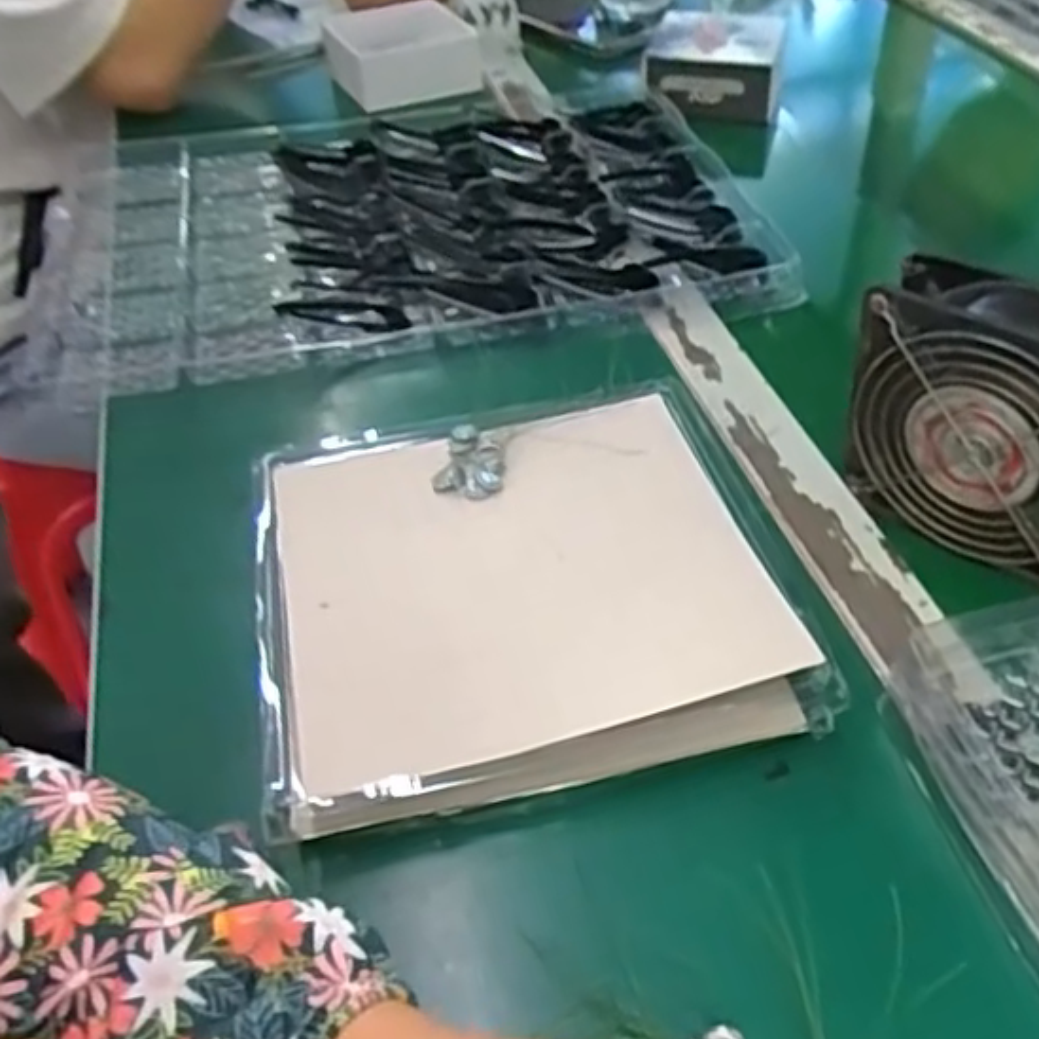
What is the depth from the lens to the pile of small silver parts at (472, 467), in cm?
48.7
